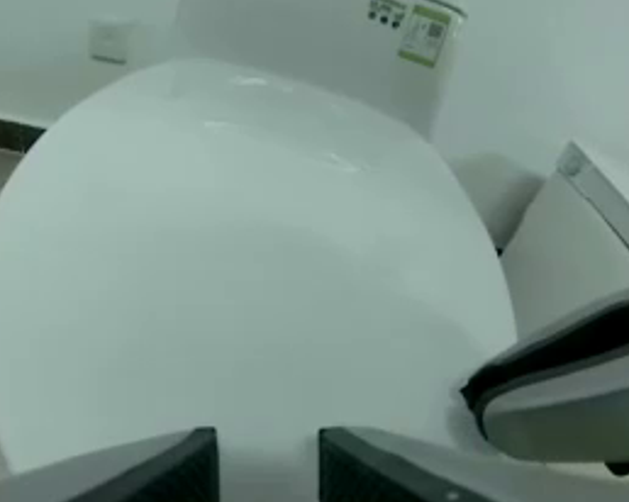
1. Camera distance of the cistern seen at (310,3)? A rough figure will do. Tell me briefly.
Roughly 42 centimetres.
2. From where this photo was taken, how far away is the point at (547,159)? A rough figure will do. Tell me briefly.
93 centimetres.
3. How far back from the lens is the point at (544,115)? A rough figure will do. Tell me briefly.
About 85 centimetres from the camera.
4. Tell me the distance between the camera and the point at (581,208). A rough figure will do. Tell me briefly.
The depth is 72 centimetres.
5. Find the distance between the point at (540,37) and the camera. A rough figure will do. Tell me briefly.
That's 73 centimetres.
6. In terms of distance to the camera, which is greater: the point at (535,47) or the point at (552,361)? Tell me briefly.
I think the point at (535,47).
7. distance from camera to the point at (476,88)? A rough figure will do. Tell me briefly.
Looks like 81 centimetres.
